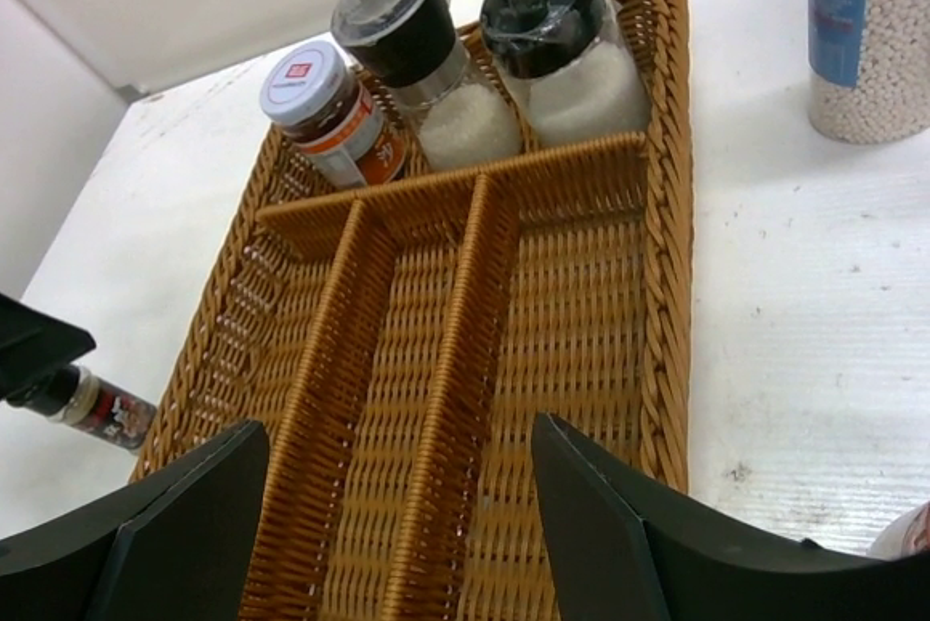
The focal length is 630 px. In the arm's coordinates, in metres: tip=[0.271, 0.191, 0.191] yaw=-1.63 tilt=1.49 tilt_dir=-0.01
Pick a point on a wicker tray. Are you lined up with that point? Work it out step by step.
Wicker tray: at (396, 323)
Going straight down, the gripper lands at: (601, 588)
Gap right in the image ≈ -0.094 m
Gap up in the image ≈ 0.167 m
Image right, in the arm's axes = (cos(yaw), sin(yaw)) = (cos(-1.63), sin(-1.63)) = (-0.059, -0.998)
Image up, in the arm's axes = (-sin(yaw), cos(yaw)) = (0.998, -0.059)
Move = gap right · image right + gap up · image up = -0.094 · (-0.059, -0.998) + 0.167 · (0.998, -0.059) = (0.172, 0.084) m
New position = tip + move = (0.271, 0.191) + (0.172, 0.084) = (0.443, 0.275) m
Length of the move = √(0.172² + 0.084²) = 0.191 m
Lined up (within 0.02 m)? 0.191 ≥ 0.02, so no
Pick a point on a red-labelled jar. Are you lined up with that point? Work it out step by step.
Red-labelled jar: at (315, 98)
Going straight down, the gripper lands at: (601, 588)
Gap right in the image ≈ -0.097 m
Gap up in the image ≈ 0.279 m
Image right, in the arm's axes = (cos(yaw), sin(yaw)) = (cos(-1.63), sin(-1.63)) = (-0.059, -0.998)
Image up, in the arm's axes = (-sin(yaw), cos(yaw)) = (0.998, -0.059)
Move = gap right · image right + gap up · image up = -0.097 · (-0.059, -0.998) + 0.279 · (0.998, -0.059) = (0.284, 0.080) m
New position = tip + move = (0.271, 0.191) + (0.284, 0.080) = (0.555, 0.271) m
Length of the move = √(0.284² + 0.080²) = 0.295 m
Lined up (within 0.02 m)? 0.295 ≥ 0.02, so no
